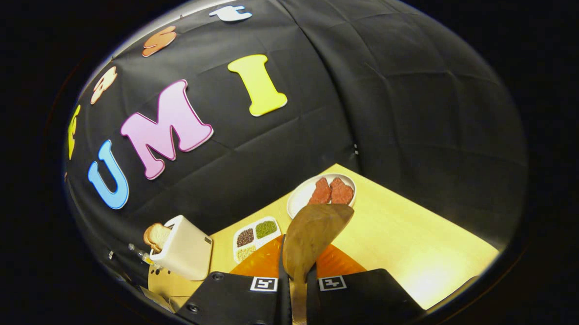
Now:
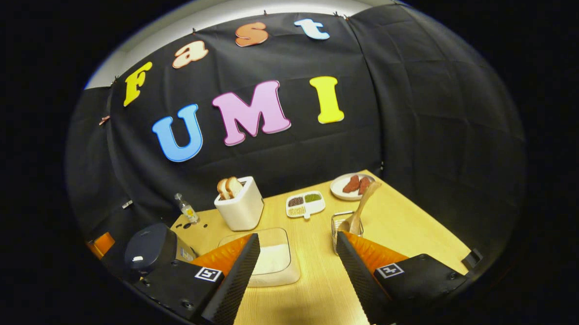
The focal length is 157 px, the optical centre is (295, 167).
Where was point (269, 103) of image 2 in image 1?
[178, 111]
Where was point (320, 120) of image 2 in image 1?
[254, 113]
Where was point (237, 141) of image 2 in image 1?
[157, 171]
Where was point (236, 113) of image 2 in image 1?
[145, 137]
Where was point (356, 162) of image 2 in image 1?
[321, 154]
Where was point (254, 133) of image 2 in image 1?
[172, 155]
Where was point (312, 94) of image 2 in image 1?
[235, 82]
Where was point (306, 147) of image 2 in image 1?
[243, 154]
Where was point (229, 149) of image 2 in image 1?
[155, 183]
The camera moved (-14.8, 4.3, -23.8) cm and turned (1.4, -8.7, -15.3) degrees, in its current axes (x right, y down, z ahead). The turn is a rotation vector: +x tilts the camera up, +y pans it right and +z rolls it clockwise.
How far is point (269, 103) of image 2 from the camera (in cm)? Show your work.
In image 1: (178, 111)
Lens distortion: too large to triangulate
Depth ≈ 72.2 cm
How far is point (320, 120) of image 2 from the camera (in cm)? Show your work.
In image 1: (254, 113)
Lens distortion: too large to triangulate
Depth ≈ 80.8 cm
